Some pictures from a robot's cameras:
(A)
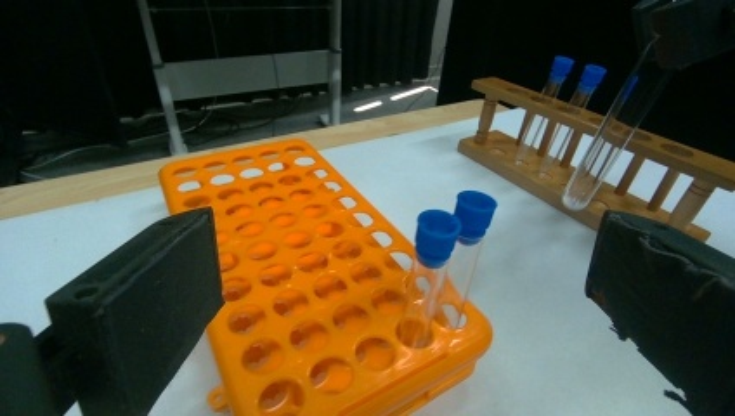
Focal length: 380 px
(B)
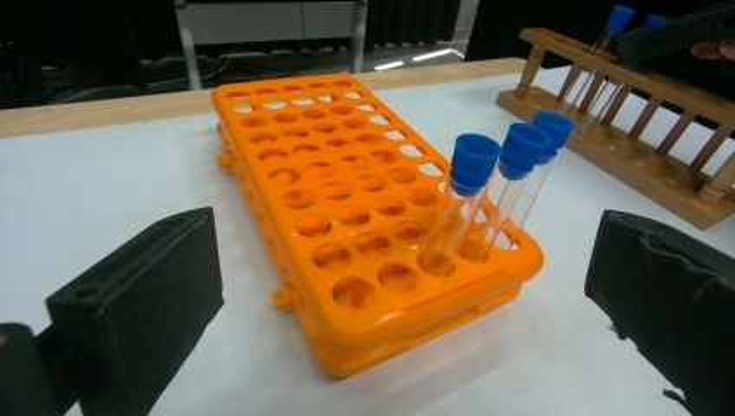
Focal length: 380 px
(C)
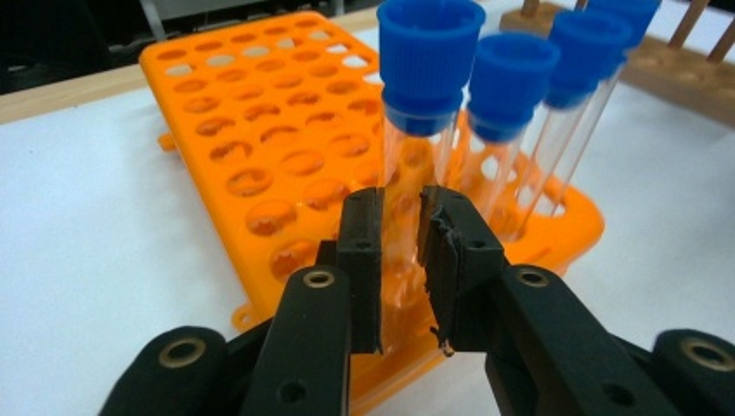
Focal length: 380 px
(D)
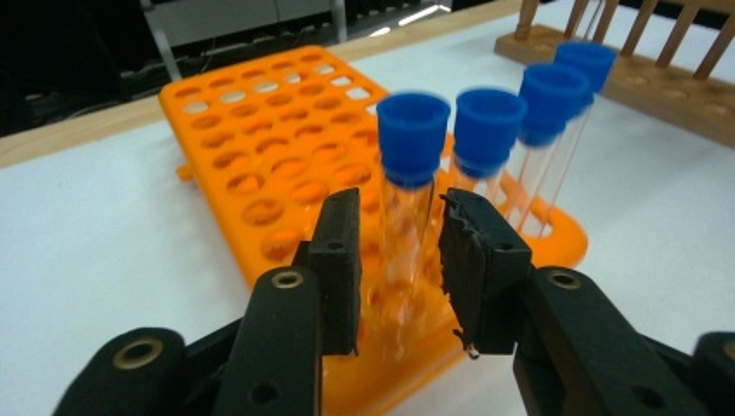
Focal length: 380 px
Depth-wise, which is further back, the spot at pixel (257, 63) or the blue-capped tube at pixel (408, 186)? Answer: The spot at pixel (257, 63)
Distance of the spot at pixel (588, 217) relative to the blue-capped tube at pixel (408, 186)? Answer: Approx. 190mm
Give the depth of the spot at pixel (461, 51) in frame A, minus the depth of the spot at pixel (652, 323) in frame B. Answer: 1328mm
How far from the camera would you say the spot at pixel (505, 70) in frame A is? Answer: Approx. 1262mm
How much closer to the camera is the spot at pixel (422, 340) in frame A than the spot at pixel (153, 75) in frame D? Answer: 1616mm
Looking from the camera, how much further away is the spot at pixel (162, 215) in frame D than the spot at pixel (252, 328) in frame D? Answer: Approx. 174mm
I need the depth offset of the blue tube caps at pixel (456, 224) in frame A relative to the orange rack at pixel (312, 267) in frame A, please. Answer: Approx. -76mm
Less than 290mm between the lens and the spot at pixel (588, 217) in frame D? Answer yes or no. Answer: Yes
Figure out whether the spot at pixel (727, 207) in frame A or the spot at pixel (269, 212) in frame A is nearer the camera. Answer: The spot at pixel (269, 212) in frame A
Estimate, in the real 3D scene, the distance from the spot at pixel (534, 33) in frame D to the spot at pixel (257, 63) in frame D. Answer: Approx. 286mm
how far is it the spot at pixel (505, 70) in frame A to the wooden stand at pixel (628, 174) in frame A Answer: Approx. 1027mm
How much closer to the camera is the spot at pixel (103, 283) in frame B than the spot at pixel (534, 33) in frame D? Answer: 329mm
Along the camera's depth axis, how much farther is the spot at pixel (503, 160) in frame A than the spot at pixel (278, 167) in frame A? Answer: Approx. 101mm
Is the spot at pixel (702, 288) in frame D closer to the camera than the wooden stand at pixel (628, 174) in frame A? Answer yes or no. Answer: Yes
